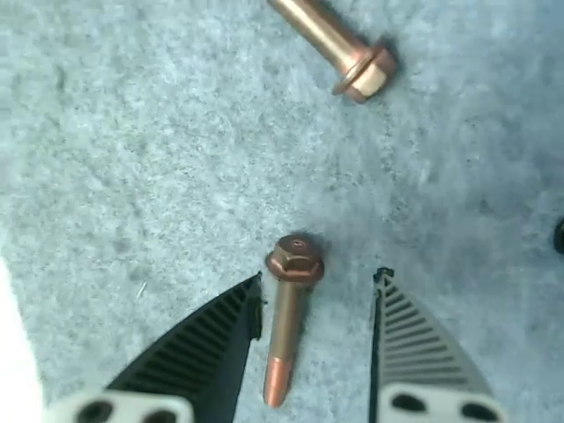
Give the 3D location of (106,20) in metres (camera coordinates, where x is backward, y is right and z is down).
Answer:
(-0.124, -0.055, -0.059)

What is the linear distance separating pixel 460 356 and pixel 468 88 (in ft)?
0.25

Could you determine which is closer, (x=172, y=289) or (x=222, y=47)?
(x=222, y=47)

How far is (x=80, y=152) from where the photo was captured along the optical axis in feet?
0.47

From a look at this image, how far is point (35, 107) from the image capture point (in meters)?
0.14

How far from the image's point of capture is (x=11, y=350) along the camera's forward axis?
0.19m

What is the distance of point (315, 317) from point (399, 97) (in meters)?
0.09

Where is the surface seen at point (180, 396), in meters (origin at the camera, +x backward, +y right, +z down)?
(-0.080, -0.021, 0.037)

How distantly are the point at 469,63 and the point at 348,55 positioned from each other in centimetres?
3.7

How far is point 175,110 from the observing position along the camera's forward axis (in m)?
0.13

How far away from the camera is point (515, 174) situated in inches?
5.02

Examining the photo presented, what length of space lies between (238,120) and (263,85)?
0.01 meters

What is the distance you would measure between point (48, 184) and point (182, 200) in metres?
0.05

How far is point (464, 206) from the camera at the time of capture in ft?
0.44

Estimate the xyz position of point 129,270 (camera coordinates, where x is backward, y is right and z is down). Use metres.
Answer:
(-0.161, -0.061, 0.024)

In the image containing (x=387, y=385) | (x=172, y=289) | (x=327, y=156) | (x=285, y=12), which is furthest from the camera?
(x=172, y=289)

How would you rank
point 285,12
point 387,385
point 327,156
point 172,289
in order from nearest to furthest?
point 387,385
point 285,12
point 327,156
point 172,289

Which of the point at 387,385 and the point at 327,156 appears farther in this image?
the point at 327,156

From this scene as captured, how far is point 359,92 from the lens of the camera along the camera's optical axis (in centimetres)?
11.0

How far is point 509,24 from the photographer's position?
112mm

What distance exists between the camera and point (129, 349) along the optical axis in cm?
17.8

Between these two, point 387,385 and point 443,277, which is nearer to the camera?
point 387,385

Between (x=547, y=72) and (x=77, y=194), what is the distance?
16.1 centimetres
